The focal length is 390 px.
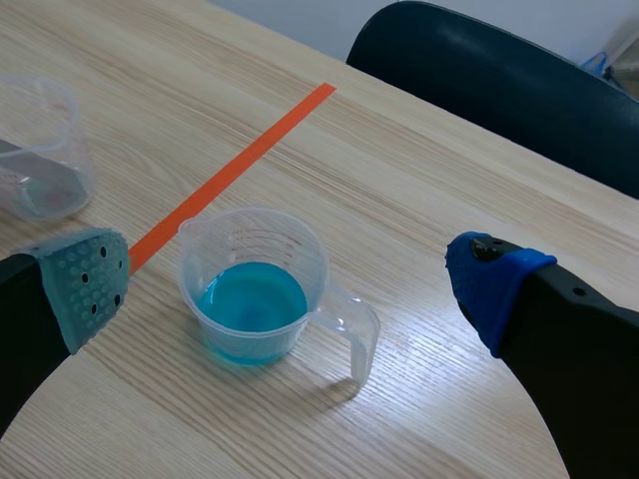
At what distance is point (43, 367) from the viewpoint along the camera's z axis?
84mm

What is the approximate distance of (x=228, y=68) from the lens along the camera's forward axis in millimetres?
505

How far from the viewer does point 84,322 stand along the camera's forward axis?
0.094m

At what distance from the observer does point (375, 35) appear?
560 mm

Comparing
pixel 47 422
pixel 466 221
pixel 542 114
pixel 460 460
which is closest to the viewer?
pixel 47 422

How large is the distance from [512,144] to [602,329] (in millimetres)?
507

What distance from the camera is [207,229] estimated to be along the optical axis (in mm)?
256

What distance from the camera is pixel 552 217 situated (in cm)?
44.2

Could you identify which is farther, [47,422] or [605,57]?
[605,57]

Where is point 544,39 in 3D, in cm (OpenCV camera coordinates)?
(79.1, -71.4, 139.1)

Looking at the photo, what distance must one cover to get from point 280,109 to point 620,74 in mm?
1931

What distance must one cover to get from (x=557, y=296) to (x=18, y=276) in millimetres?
105

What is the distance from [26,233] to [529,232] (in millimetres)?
482

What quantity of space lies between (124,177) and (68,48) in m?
0.237

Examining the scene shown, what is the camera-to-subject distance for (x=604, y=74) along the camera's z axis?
1.734m

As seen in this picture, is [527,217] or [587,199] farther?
[587,199]

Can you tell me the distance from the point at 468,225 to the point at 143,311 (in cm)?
32.1

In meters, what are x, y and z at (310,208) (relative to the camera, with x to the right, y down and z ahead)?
(-0.015, -0.029, 0.390)

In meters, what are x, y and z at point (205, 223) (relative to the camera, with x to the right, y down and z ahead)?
(-0.078, -0.009, 0.254)

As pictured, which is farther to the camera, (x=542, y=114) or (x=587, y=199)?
(x=542, y=114)

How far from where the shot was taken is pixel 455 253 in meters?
0.106

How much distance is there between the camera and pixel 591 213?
0.456m

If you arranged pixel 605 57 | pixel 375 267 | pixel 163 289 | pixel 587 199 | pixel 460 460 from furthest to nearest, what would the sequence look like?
pixel 605 57 → pixel 587 199 → pixel 375 267 → pixel 163 289 → pixel 460 460
